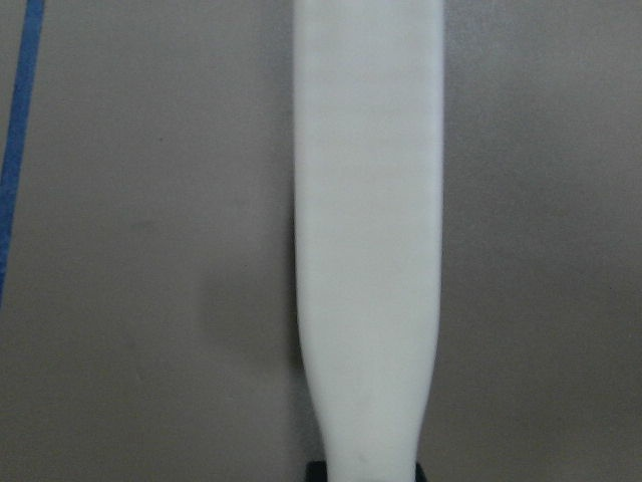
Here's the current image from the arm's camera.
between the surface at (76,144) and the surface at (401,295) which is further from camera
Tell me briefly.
Farther: the surface at (76,144)
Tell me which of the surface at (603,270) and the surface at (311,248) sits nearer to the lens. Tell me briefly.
The closer one is the surface at (311,248).
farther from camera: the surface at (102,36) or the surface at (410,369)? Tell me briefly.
The surface at (102,36).
